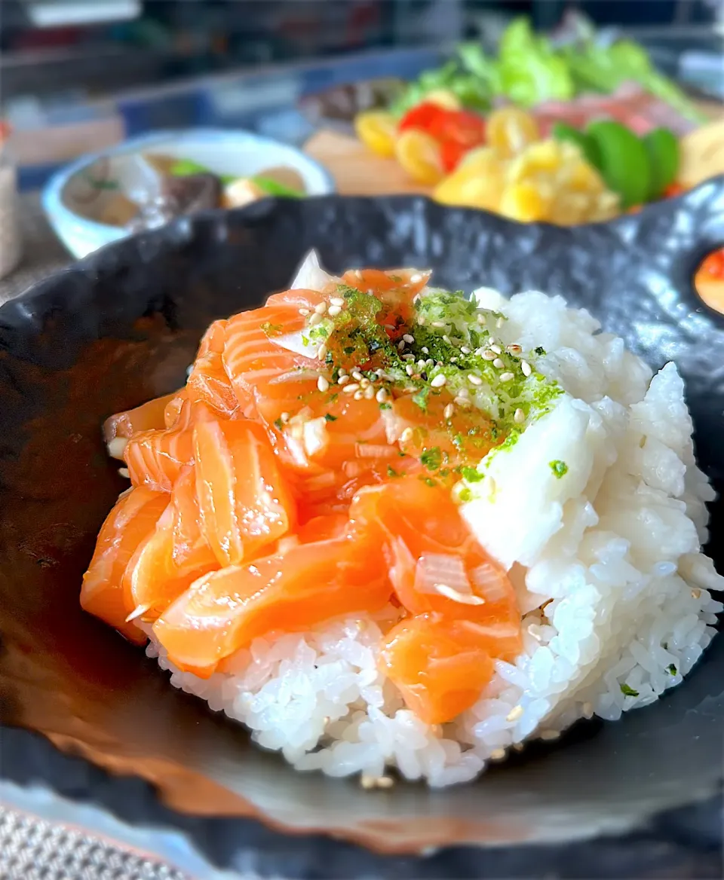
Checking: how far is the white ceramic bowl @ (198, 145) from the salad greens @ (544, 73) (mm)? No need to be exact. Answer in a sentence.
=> The estimated distance from the salad greens @ (544, 73) to the white ceramic bowl @ (198, 145) is 261 mm.
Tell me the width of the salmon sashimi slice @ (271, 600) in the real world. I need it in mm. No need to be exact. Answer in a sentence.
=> Width-wise, the salmon sashimi slice @ (271, 600) comes in at 18 mm.
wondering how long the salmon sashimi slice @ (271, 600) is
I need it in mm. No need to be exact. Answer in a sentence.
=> Based on the photo, the length of the salmon sashimi slice @ (271, 600) is estimated at 56 mm.
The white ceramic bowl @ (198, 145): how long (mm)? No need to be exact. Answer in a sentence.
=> Along its longest axis, the white ceramic bowl @ (198, 145) measures 99 mm.
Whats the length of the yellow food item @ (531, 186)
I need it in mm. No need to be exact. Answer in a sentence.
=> Along its longest axis, the yellow food item @ (531, 186) measures 69 mm.
